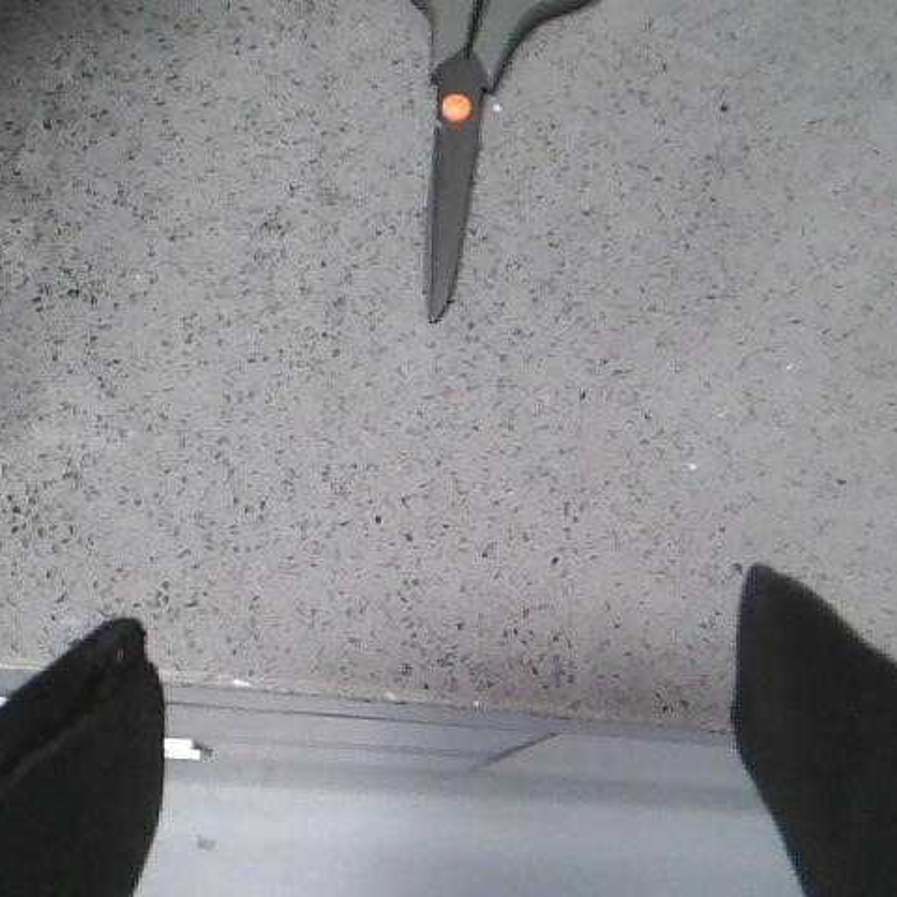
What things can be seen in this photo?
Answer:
A pair of scissors on a speckled grey surface, with two dark gripper fingers at the bottom corners.
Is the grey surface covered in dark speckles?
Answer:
Yes, the grey surface has dark speckles all over it.
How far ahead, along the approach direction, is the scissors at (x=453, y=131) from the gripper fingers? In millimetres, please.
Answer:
232 mm
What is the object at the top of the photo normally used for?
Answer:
Cutting things like paper
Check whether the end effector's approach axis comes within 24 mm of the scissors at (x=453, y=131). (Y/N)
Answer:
N
